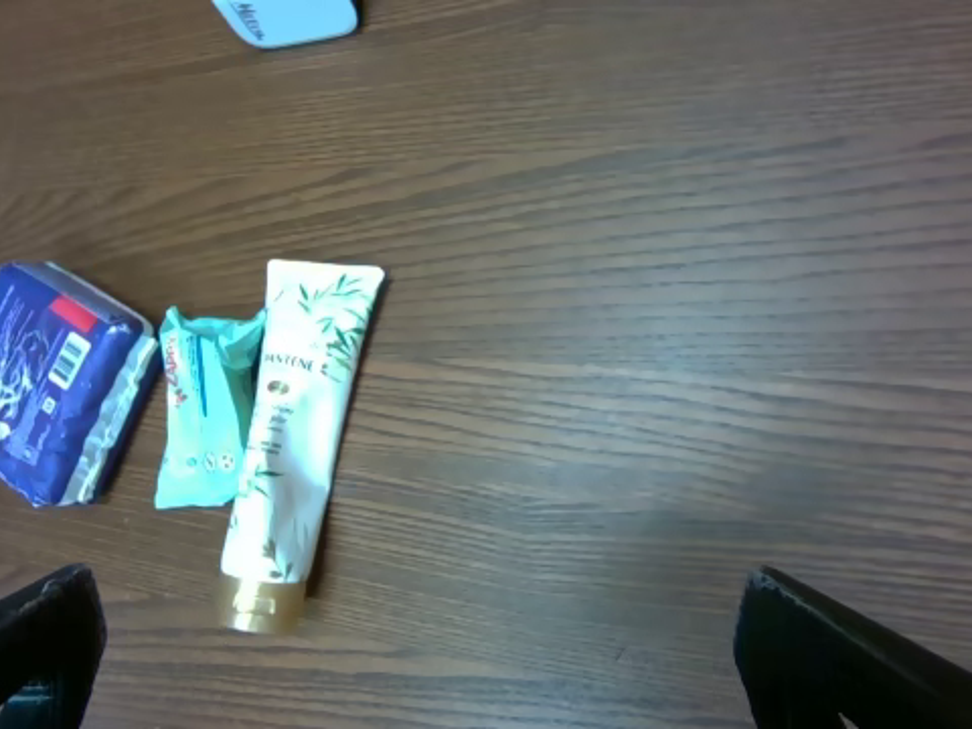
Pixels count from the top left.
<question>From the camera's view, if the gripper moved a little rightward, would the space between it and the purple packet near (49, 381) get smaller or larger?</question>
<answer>larger</answer>
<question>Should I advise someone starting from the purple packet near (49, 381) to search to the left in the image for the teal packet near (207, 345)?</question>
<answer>no</answer>
